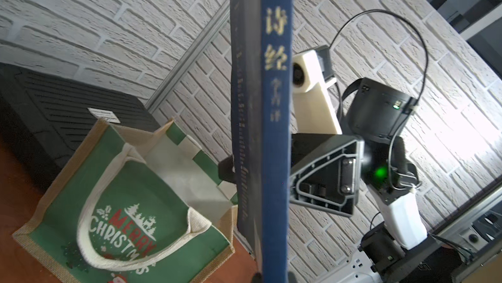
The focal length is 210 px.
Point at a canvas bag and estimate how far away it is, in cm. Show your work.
Location: (136, 201)
Endpoints: (71, 158), (202, 281)
Size in the image = √((202 - 71)² + (281 - 158)²) = 180 px
Physical size ≈ 24.9 cm
Depth = focal length × physical size / size in the image = 210 × 24.9 / 180 = 29.1 cm
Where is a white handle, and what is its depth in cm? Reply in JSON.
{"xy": [200, 224], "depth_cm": 30.4}
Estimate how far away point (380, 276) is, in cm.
44.1
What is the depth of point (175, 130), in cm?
44.8
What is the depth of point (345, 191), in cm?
18.4
